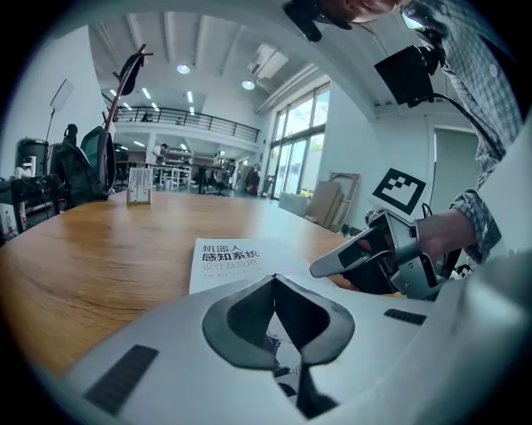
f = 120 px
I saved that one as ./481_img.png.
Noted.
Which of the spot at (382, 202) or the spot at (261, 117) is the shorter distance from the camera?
the spot at (382, 202)
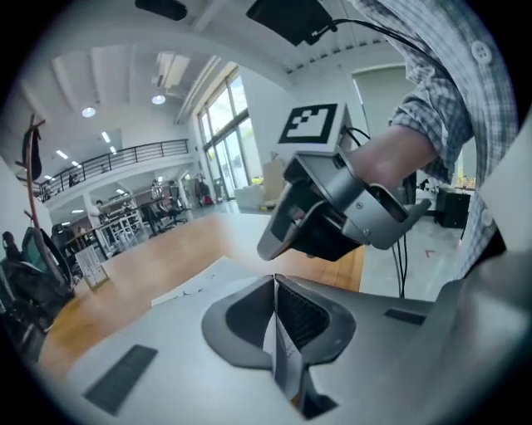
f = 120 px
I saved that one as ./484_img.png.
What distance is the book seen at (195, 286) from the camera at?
20.7 centimeters
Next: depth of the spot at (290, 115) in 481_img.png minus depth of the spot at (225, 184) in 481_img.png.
104.0 centimeters
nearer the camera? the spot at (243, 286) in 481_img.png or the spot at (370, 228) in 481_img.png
the spot at (243, 286) in 481_img.png
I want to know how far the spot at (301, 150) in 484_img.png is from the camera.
11.1 centimeters
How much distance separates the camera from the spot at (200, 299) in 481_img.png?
6.1 centimeters
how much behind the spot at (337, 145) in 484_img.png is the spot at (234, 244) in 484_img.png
27.0 centimeters
